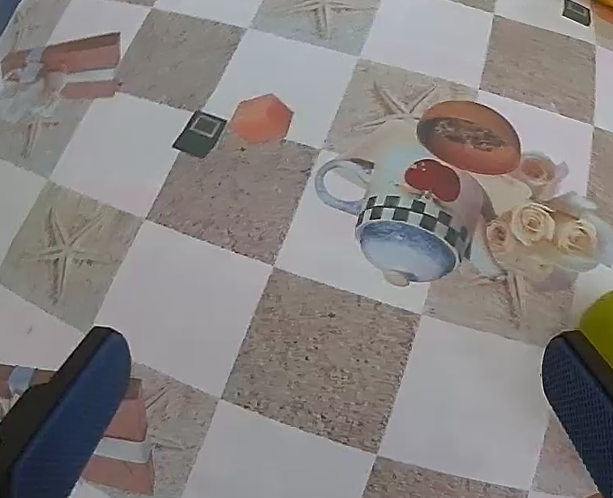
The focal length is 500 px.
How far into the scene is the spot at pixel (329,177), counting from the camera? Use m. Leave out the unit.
0.229
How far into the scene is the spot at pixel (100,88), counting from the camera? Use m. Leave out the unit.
0.256
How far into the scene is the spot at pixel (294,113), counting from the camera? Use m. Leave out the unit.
0.242
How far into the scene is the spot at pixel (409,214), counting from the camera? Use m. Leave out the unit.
0.220
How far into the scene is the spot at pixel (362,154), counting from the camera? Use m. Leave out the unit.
0.232
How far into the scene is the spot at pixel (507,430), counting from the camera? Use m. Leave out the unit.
0.184
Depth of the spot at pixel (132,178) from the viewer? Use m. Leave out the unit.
0.235
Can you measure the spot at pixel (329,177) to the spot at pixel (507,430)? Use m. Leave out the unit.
0.138
